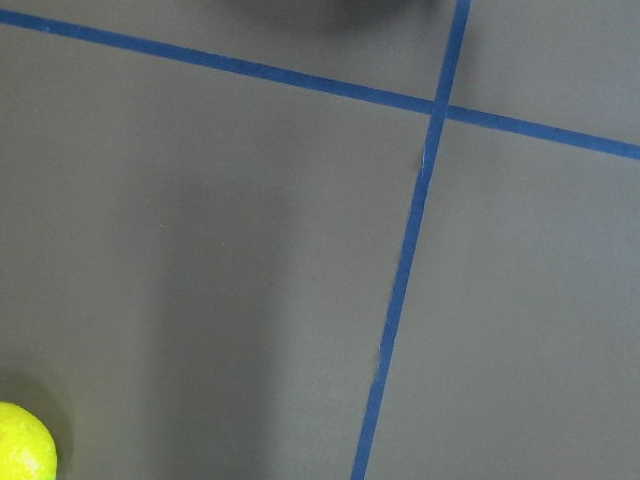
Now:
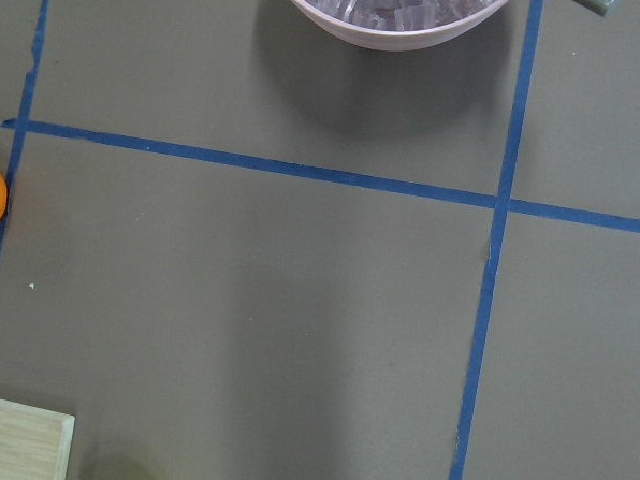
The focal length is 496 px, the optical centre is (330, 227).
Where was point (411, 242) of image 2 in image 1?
[341, 147]
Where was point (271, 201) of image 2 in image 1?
[187, 95]
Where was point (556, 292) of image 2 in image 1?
[490, 206]
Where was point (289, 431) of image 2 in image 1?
[201, 346]
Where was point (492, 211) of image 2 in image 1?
[428, 117]
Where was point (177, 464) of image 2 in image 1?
[78, 380]
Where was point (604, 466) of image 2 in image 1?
[526, 386]
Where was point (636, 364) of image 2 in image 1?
[566, 283]
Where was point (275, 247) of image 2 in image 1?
[191, 147]
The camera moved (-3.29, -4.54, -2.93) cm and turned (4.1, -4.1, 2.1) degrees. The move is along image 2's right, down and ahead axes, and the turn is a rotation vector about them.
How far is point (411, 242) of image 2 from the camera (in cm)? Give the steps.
Match in image 1: (341, 147)
Lens distortion: small
With the camera's turn undone = (341, 147) rotated by (-4.1, 4.1, -2.1) degrees = (374, 182)
Parallax in y = 182 - 242 = -60 px
Pixels from centre = 182 - 227 = -45 px
Depth = (focal length * move down - pixels from centre * move ahead) / parallax = (496 * (-4.54) - (-45) * (-2.93)) / (-60) = (-2251.84 - 131.85) / (-60) = -2383.69 / (-60) = 39.7 cm
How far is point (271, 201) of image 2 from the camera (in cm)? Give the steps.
Match in image 1: (187, 95)
Lens distortion: small
With the camera's turn undone = (187, 95) rotated by (-4.1, 4.1, -2.1) degrees = (223, 139)
Parallax in y = 139 - 201 = -62 px
Pixels from centre = 139 - 227 = -88 px
Depth = (focal length * move down - pixels from centre * move ahead) / parallax = (496 * (-4.54) - (-88) * (-2.93)) / (-62) = (-2251.84 - 257.84) / (-62) = -2509.68 / (-62) = 40.5 cm
